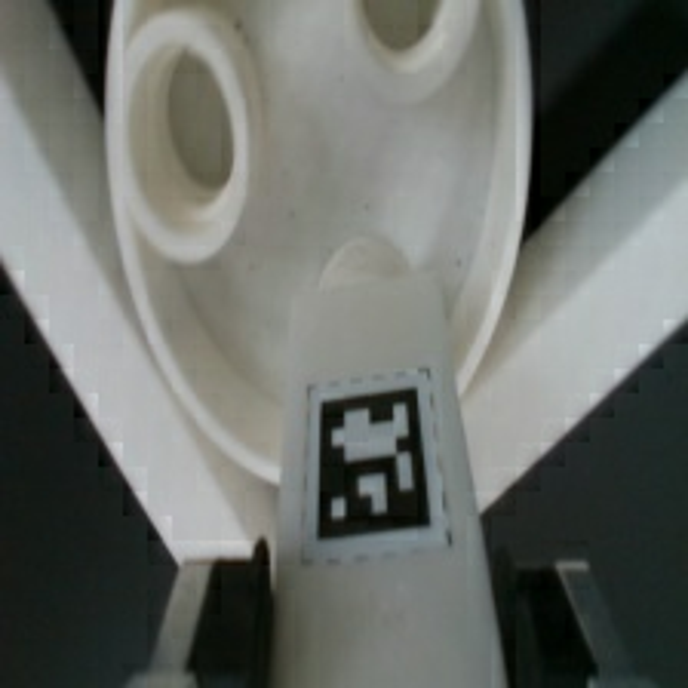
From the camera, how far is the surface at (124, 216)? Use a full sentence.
The depth of the surface at (124, 216) is 12 centimetres.
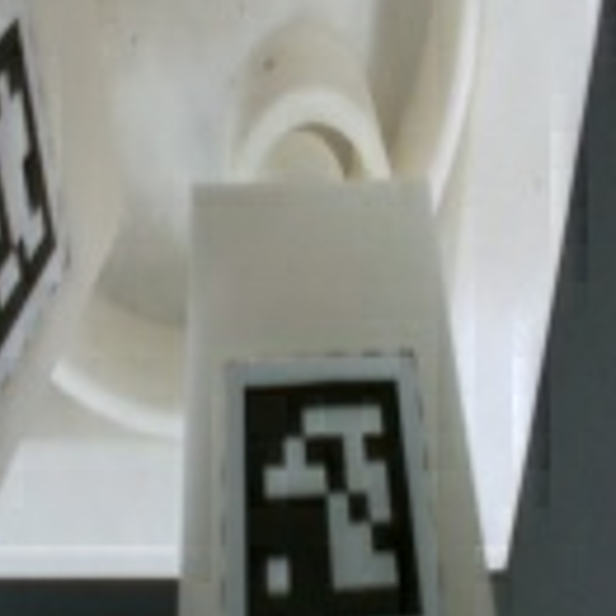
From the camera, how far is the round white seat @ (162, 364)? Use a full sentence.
The depth of the round white seat @ (162, 364) is 16 centimetres.
